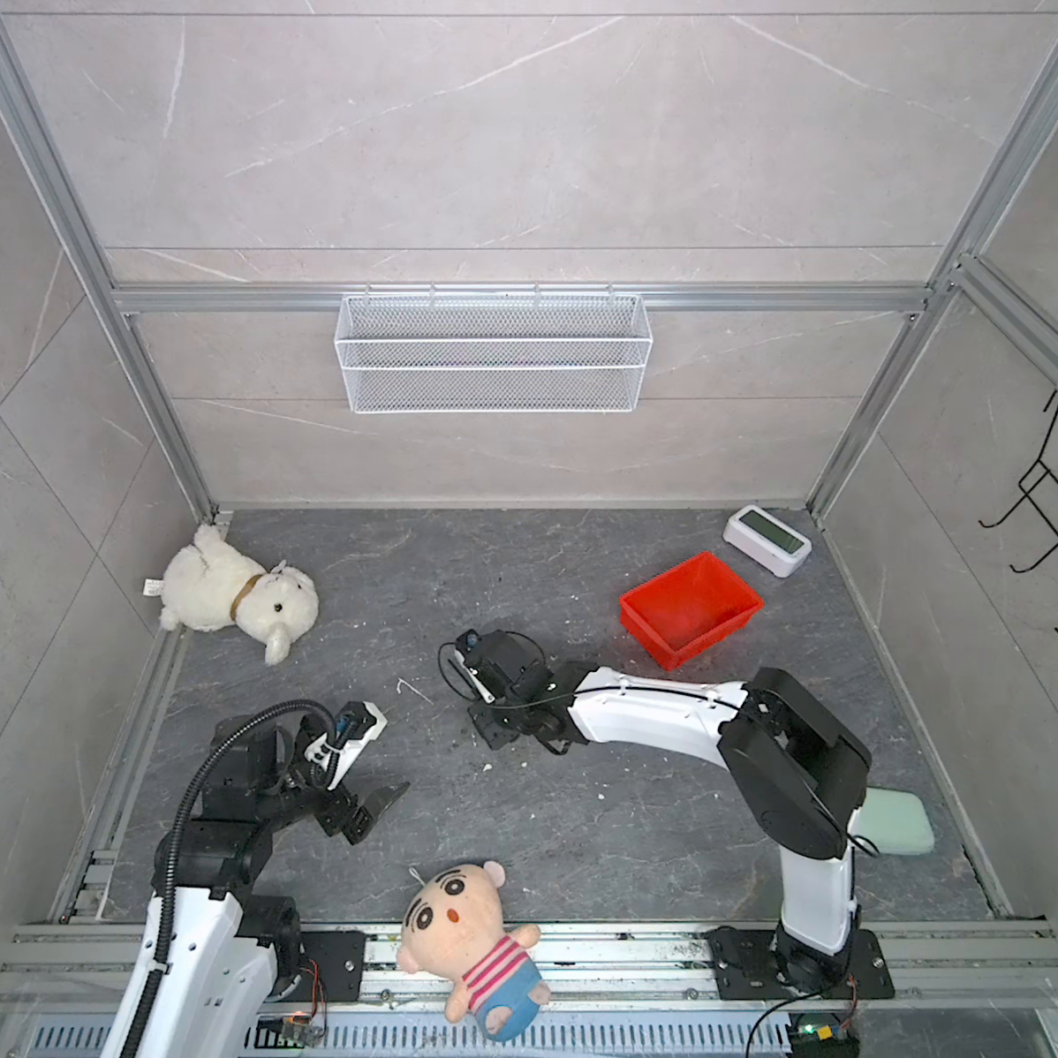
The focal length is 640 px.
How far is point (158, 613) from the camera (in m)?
1.010
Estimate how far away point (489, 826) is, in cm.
86.0
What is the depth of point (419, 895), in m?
0.743
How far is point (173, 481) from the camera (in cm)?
117.1
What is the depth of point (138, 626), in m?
1.056
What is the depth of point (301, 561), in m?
1.154
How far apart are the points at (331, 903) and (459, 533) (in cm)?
63.6
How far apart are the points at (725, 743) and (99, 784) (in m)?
0.892
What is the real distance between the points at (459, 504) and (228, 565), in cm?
45.2
